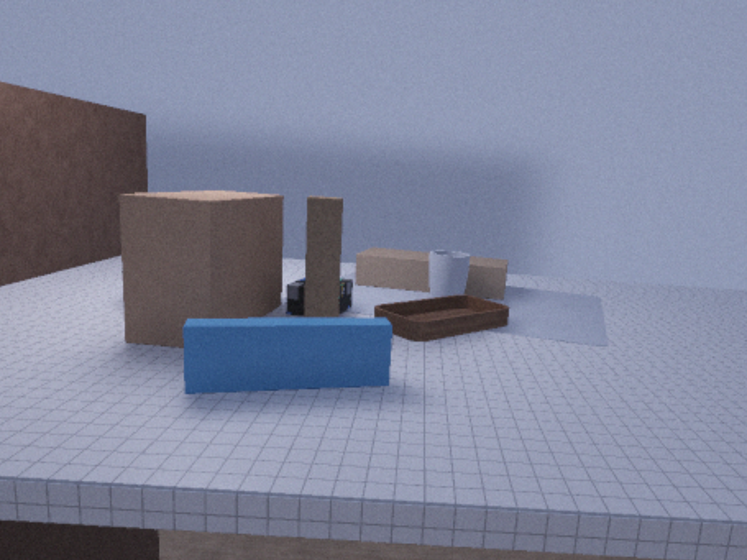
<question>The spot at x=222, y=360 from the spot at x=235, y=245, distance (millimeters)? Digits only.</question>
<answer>186</answer>
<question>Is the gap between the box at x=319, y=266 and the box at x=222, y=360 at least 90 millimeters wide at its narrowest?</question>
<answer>Yes</answer>
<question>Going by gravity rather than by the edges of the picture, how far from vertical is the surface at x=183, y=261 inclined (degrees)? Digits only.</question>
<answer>0</answer>
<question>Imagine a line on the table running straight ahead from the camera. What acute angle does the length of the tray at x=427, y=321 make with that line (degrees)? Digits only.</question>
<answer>52</answer>
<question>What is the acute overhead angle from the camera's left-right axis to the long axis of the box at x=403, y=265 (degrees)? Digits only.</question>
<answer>15</answer>
